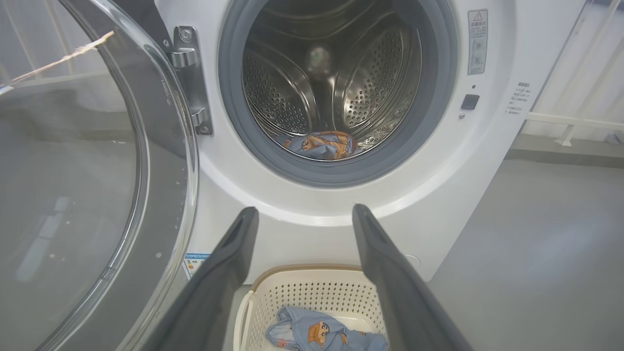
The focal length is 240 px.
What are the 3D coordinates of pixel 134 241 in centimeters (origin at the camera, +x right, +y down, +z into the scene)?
(-17.1, 7.1, 22.5)

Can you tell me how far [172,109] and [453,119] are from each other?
0.385 meters

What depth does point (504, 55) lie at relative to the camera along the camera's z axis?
31.7 cm

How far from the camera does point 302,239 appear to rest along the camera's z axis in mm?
467

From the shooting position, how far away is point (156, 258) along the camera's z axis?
216mm

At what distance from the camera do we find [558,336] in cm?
50.4

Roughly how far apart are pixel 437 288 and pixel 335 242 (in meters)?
0.332

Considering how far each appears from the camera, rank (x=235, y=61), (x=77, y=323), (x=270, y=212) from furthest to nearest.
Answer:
(x=270, y=212) → (x=235, y=61) → (x=77, y=323)

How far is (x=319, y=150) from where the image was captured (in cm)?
49.1

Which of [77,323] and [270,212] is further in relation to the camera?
[270,212]

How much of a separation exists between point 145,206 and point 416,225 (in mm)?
451

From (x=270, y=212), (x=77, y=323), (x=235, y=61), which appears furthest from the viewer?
(x=270, y=212)

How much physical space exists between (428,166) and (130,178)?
0.424 meters

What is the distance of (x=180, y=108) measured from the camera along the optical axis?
17.8cm

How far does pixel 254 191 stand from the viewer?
41.6cm

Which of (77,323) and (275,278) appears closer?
(77,323)

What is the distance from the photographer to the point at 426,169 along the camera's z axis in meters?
0.419

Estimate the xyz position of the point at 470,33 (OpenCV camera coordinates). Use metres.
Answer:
(0.211, -0.178, 0.308)

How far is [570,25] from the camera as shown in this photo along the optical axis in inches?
11.32

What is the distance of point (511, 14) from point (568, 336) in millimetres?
715

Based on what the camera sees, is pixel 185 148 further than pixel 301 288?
No

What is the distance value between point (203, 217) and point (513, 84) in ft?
1.711

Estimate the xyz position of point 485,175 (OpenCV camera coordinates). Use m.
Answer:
(0.307, 0.013, 0.415)
